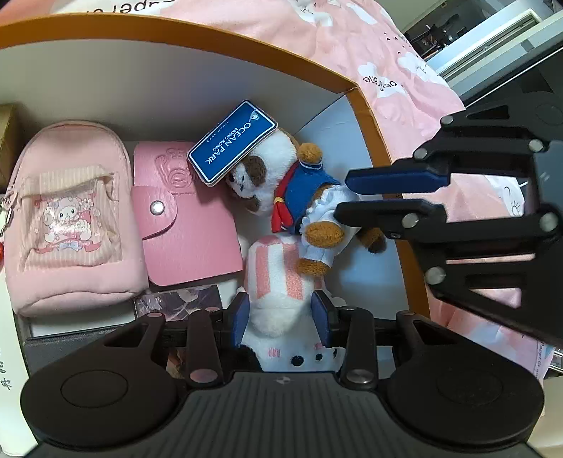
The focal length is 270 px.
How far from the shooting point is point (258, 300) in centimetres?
14.2

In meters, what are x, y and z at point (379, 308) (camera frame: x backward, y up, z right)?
(-0.180, -0.058, 0.072)

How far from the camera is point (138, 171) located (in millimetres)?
152

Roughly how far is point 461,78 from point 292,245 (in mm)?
2109

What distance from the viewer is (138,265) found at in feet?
0.410

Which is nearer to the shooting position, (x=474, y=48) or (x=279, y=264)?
(x=279, y=264)

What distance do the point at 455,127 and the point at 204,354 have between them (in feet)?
0.491

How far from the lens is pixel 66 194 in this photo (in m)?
0.108

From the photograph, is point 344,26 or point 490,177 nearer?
point 490,177

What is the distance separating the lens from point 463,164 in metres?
0.103

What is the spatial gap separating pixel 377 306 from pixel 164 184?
6.84 inches

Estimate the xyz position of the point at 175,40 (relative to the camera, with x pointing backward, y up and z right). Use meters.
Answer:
(-0.109, 0.103, -0.058)

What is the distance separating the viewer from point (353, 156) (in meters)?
0.191

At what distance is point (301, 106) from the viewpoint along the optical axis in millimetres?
200

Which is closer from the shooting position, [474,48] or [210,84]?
[210,84]

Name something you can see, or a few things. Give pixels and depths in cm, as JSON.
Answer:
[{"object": "red-panda plush", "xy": [282, 182], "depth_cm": 17.2}, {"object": "box", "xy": [366, 118], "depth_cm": 17.7}, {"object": "pink-striped hat", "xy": [282, 282], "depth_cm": 14.6}, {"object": "zipped pouch", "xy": [72, 218], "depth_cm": 10.7}, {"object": "snap-button wallet", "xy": [186, 218], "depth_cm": 16.8}, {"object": "bear", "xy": [303, 196], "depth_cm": 16.5}]

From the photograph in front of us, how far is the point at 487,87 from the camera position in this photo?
121.5 cm

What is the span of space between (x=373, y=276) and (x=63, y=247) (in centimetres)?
19.8
